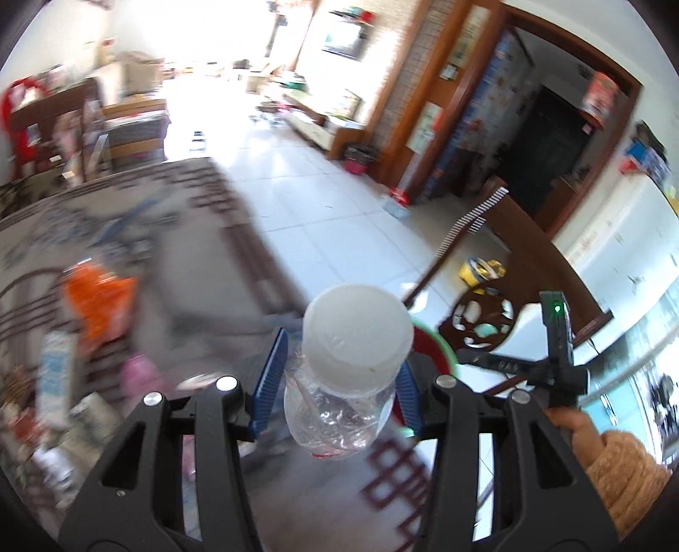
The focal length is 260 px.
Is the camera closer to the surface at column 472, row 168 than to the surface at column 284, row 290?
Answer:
No.
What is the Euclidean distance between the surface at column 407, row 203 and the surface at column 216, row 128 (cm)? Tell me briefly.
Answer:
Just about 217 cm.
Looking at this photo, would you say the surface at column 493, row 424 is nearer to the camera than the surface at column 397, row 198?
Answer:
Yes.
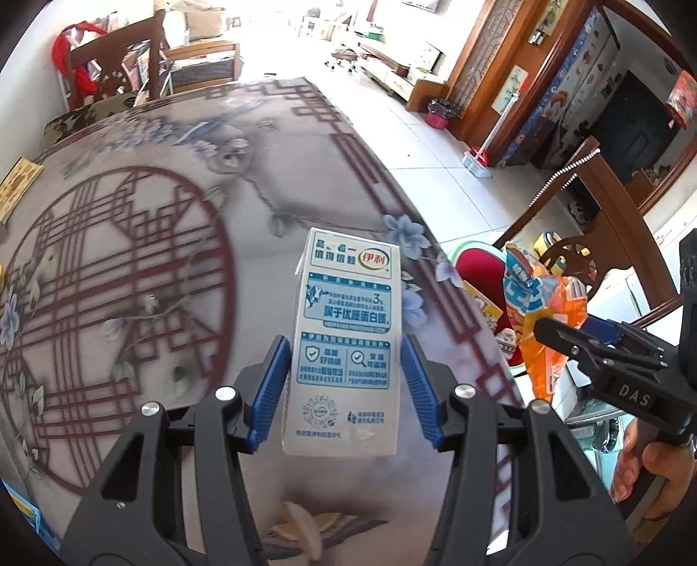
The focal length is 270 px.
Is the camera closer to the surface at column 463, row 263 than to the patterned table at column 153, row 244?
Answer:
No.
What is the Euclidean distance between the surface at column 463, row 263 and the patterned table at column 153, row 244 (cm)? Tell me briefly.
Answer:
Just about 50 cm.
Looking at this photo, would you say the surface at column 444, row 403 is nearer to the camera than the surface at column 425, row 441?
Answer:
Yes.
